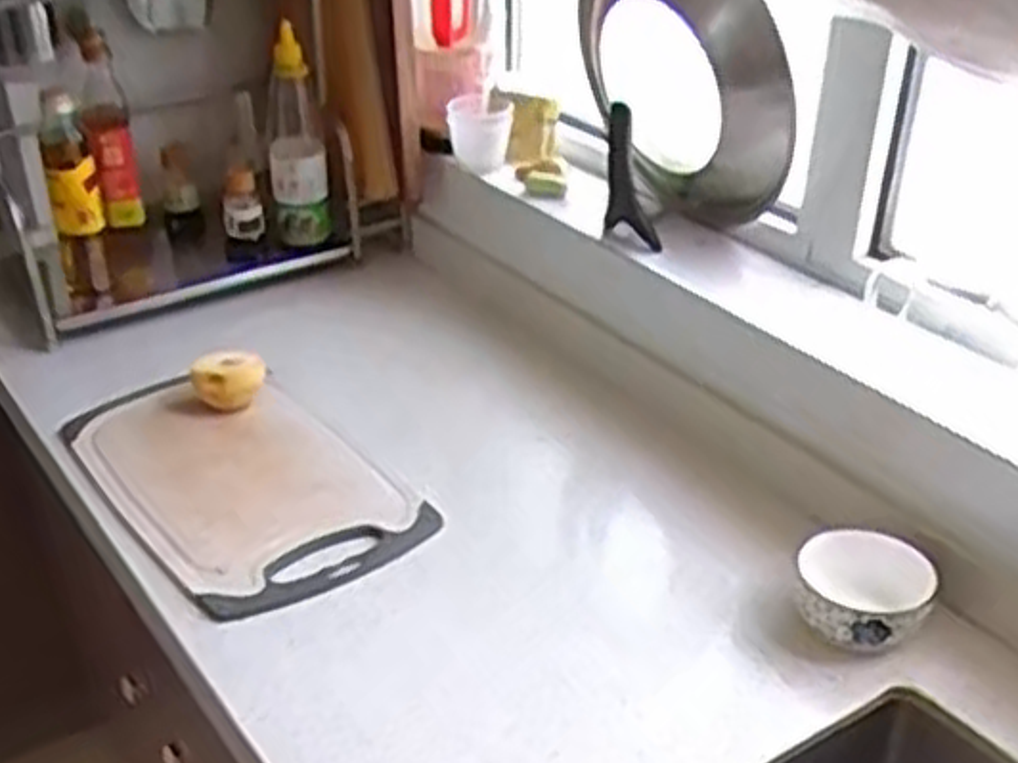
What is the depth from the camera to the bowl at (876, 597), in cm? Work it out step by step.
Edge pixels: (795, 589), (939, 589)
Physical size across the line of sight ≈ 11.0 cm
Size in the image = 939 − 795 = 144 px
Focal length ≈ 1210 px
Depth = focal length × physical size / size in the image = 1210 × 11.0 / 144 = 92.4 cm
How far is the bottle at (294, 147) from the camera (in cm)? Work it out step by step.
Edge pixels: (283, 18), (301, 250)
Physical size across the line of sight ≈ 27.3 cm
Size in the image = √((301 − 283)² + (250 − 18)²) = 233 px
Depth = focal length × physical size / size in the image = 1210 × 27.3 / 233 = 141.8 cm
